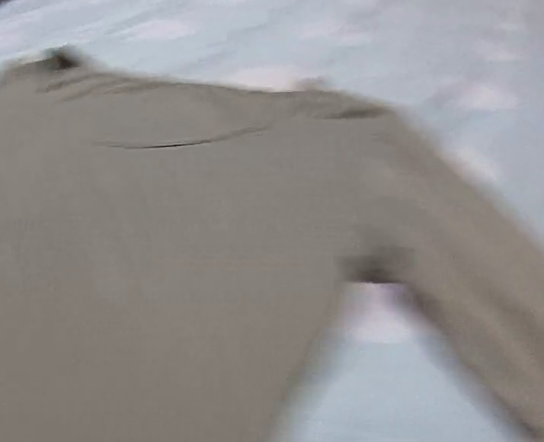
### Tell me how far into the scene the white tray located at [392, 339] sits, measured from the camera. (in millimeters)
not in view

